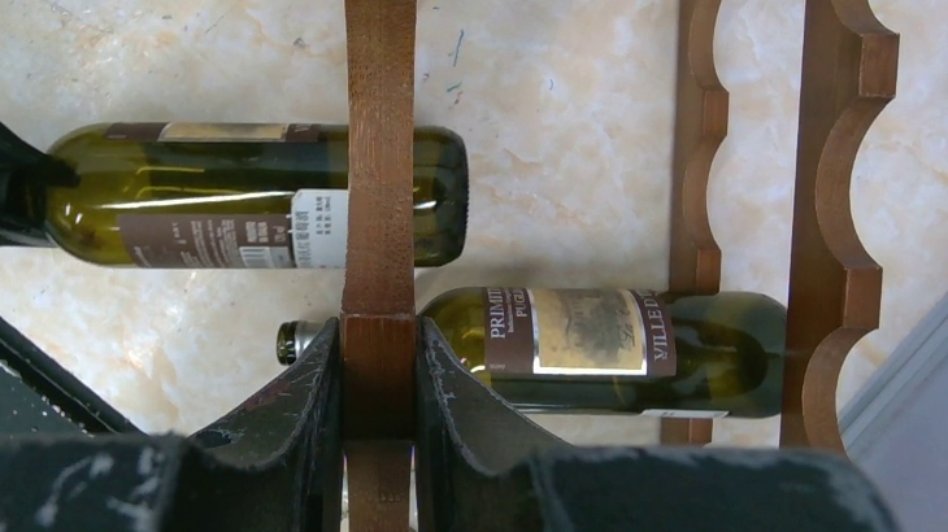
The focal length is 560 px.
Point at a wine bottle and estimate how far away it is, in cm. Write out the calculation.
Location: (594, 350)
Edge pixels: (601, 411), (603, 289)
Span in the image = √((603 - 601)² + (411 - 289)²) = 122 px
True span ≈ 6.8 cm
Depth = focal length × true span / span in the image = 560 × 6.8 / 122 = 31.2 cm
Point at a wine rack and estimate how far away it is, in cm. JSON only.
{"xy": [849, 47], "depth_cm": 23.6}
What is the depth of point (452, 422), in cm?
8.1
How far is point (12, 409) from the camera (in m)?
0.368
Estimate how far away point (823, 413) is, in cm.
25.7
